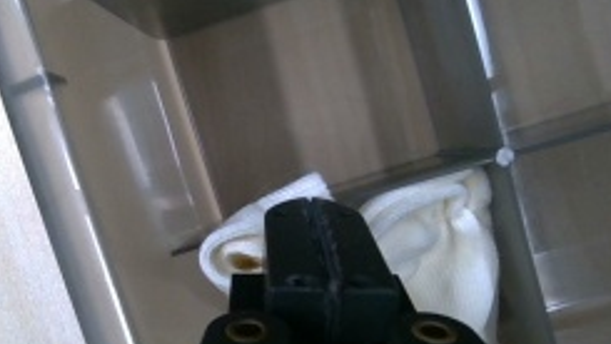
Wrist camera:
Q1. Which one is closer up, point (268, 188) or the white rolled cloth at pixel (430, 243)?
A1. white rolled cloth at pixel (430, 243)

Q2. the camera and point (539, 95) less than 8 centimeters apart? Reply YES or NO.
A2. NO

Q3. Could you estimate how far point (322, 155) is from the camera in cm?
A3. 16.6

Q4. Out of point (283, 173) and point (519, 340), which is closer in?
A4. point (519, 340)

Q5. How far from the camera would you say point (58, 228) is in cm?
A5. 8.5

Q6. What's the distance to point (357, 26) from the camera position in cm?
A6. 16.4

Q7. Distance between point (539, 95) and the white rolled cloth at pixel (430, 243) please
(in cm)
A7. 7.8

